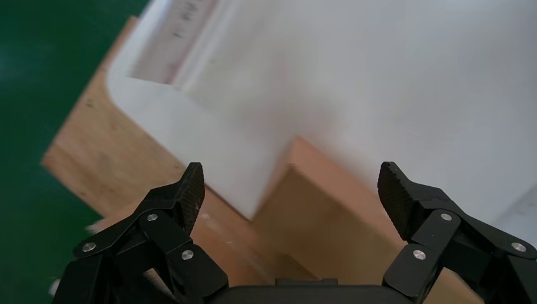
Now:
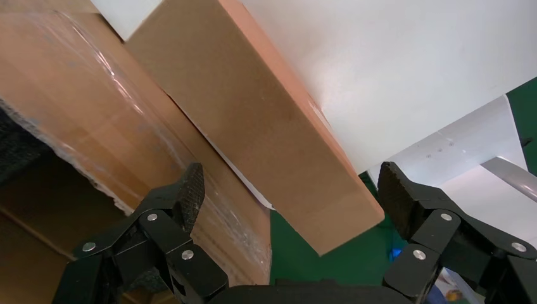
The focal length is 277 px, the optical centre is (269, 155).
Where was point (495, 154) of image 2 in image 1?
out of view
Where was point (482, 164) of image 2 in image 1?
out of view
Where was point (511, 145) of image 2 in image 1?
out of view
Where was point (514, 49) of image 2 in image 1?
out of view
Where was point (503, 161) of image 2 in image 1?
out of view
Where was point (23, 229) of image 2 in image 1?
out of view
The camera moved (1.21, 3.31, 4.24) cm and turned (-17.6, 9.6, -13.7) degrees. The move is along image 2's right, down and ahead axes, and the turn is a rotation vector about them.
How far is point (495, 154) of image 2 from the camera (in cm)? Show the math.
Same point in image 1: out of view, so can't triangulate
Estimated depth ≈ 72.4 cm
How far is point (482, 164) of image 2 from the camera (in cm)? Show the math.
Same point in image 1: out of view, so can't triangulate
Estimated depth ≈ 74.1 cm
